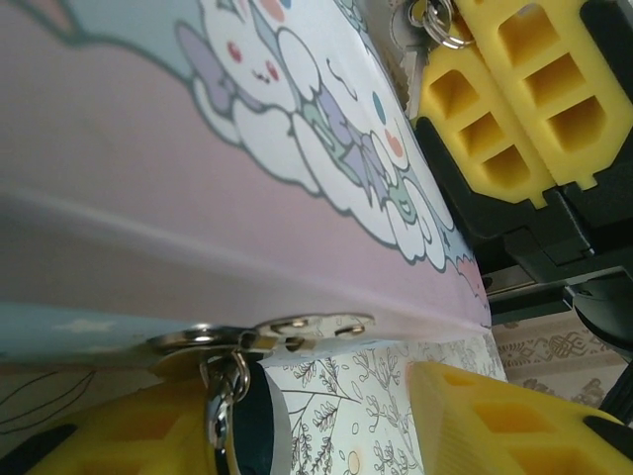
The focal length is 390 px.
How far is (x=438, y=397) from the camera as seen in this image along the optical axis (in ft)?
0.25

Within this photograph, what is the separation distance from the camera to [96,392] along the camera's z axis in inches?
3.43

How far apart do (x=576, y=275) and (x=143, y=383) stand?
0.380 feet

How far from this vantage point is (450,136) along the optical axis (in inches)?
4.01

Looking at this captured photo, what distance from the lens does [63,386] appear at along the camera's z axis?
0.268 feet

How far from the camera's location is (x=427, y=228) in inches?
3.15

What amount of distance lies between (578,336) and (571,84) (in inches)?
22.04

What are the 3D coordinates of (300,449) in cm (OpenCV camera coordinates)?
(-0.7, 7.5, 13.5)

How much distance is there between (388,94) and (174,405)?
7.9 cm

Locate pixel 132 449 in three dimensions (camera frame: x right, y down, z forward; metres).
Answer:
(-0.029, 0.032, 0.058)

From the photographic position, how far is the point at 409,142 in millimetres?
95

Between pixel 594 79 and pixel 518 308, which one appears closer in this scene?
pixel 594 79

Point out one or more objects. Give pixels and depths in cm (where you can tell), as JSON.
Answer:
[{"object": "thin shackle", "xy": [219, 401], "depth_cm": 6.7}, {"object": "metal hasp", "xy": [272, 332]}, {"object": "pale blue cartoon-printed tin", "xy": [147, 198]}, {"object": "small metal ring", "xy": [439, 24]}]

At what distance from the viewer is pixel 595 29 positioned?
0.07 meters

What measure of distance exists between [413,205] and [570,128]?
45 mm

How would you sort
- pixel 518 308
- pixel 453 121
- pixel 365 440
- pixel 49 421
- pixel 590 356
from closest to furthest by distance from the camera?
pixel 49 421, pixel 453 121, pixel 518 308, pixel 365 440, pixel 590 356

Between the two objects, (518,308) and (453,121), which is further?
(518,308)

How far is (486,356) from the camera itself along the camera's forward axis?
449 millimetres
